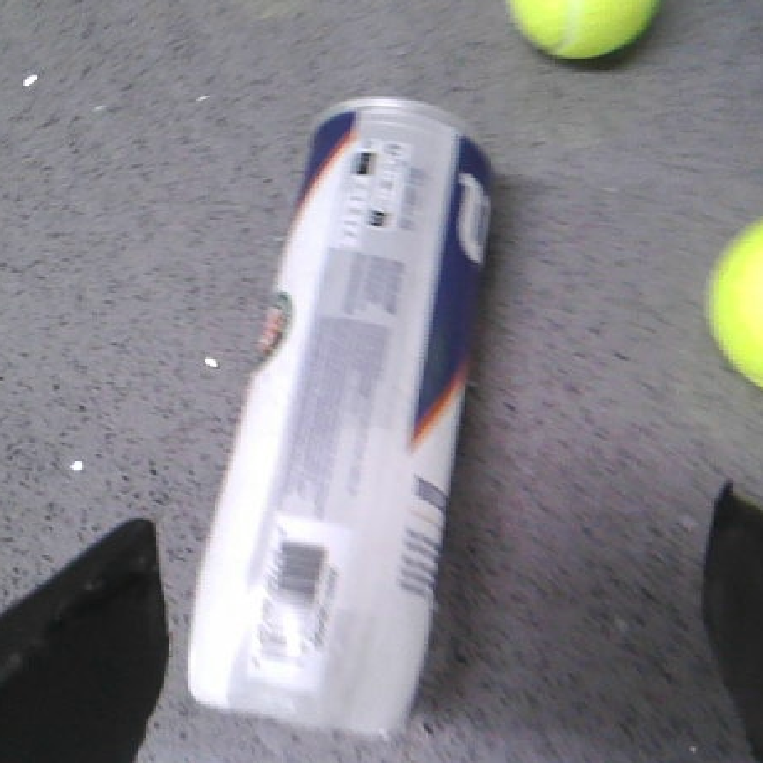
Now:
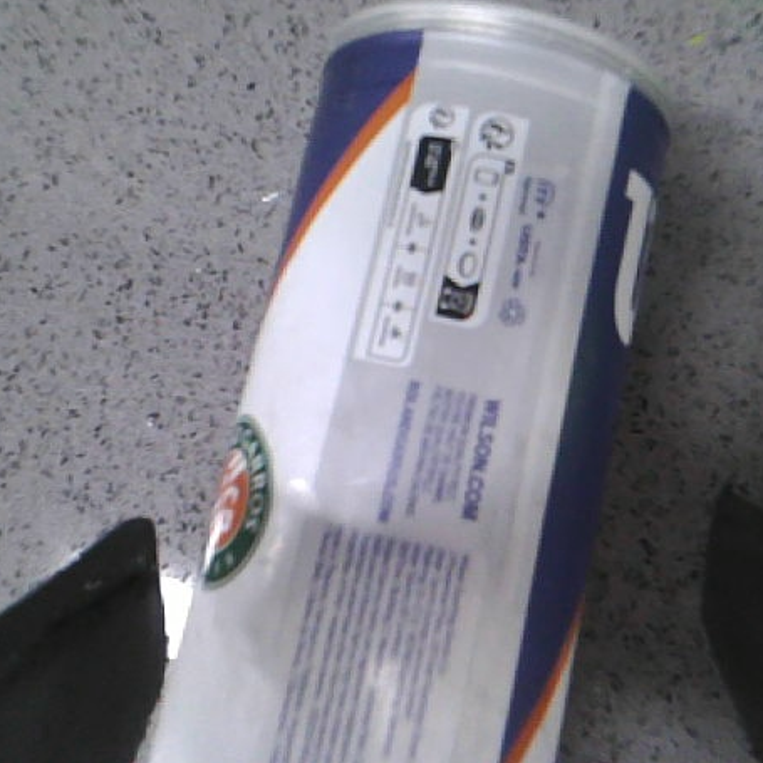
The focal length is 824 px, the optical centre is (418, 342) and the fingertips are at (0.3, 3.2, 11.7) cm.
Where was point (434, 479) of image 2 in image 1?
[371, 295]
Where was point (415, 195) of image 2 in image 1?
[356, 177]
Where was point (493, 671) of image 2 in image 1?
[406, 381]
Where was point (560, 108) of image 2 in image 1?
[425, 139]
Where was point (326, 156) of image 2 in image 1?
[314, 167]
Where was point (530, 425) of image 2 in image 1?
[419, 273]
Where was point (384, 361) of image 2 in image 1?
[345, 246]
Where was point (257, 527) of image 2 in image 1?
[284, 329]
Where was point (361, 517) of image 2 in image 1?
[336, 311]
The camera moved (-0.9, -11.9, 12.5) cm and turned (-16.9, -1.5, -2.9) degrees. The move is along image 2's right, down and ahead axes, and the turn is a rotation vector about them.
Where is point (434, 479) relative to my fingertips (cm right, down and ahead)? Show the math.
In image 1: (371, 295)
Lens distortion: small
Without the rotation = (371, 295) rotated by (16.9, 1.5, 2.9) degrees = (399, 38)
Parallax in y = 38 - 479 = -441 px
Pixels from centre = 38 - 342 = -304 px
Depth = (focal length * move down - pixels from centre * move ahead) / parallax = (824 * (-11.9) - (-304) * 12.5) / (-441) = (-9805.6 - (-3800)) / (-441) = -6005.6 / (-441) = 13.6 cm
Right of the camera = (x - centre x) * depth / focal length = (434 - 418) * 13.6 / 824 = 0.3 cm
Down from the camera = (y - centre y) * depth / focal length = (479 - 342) * 13.6 / 824 = 2.3 cm
From the fingertips = (right, down, depth) - fingertips = (0.3, 2.3, 13.6) - (0.3, 3.2, 11.7) = (0.0, -0.9, 1.9) cm
Would closing now pinch that exact spot? no
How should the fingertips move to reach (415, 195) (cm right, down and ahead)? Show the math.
In image 1: (356, 177)
Lens distortion: small
Without the rotation = (356, 177) rotated by (16.9, 1.5, 2.9) degrees = (388, -103)
Parallax in y = -103 - 195 = -298 px
Pixels from centre = -103 - 342 = -445 px
Depth = (focal length * move down - pixels from centre * move ahead) / parallax = (824 * (-11.9) - (-445) * 12.5) / (-298) = (-9805.6 - (-5562.5)) / (-298) = -4243.1 / (-298) = 14.2 cm
Right of the camera = (x - centre x) * depth / focal length = (415 - 418) * 14.2 / 824 = -0.1 cm
Down from the camera = (y - centre y) * depth / focal length = (195 - 342) * 14.2 / 824 = -2.5 cm
From the fingertips = (right, down, depth) - fingertips = (-0.1, -2.5, 14.2) - (0.3, 3.2, 11.7) = (-0.4, -5.7, 2.5) cm
Would closing now pinch that exact spot? no
